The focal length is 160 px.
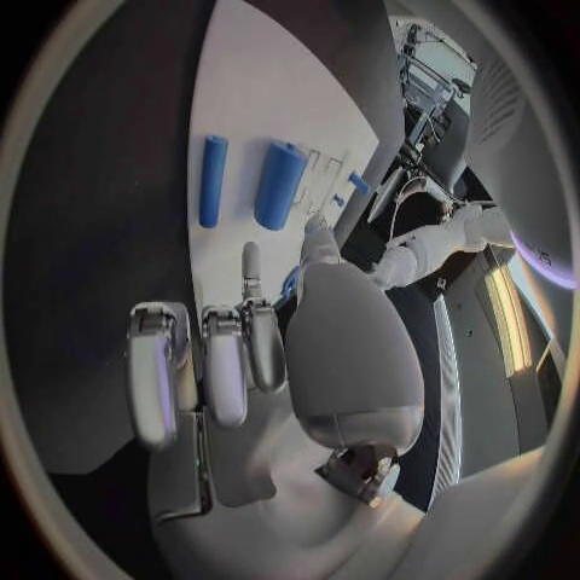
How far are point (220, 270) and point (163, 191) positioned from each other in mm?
99

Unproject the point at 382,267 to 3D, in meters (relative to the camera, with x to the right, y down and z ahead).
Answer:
(0.246, -0.044, 0.376)

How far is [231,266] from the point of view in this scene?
185 millimetres

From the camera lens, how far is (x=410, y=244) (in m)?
0.363

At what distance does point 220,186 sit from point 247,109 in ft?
0.160

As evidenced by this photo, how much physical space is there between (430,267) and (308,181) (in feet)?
1.379

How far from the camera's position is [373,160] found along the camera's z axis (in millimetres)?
334

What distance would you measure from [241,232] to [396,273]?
1.269 ft

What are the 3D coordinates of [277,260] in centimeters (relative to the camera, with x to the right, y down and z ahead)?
(-1.6, -3.9, 27.5)

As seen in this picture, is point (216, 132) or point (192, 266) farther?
point (192, 266)

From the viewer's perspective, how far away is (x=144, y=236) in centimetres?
8.5

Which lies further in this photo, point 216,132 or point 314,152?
point 314,152

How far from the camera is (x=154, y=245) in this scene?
0.095m

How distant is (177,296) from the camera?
141 millimetres

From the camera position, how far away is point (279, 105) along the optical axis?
9.7cm

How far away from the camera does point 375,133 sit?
0.239 m

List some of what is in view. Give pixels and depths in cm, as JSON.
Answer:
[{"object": "cylinders", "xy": [279, 183], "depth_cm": 11.5}]

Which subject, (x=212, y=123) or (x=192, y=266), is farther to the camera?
(x=192, y=266)
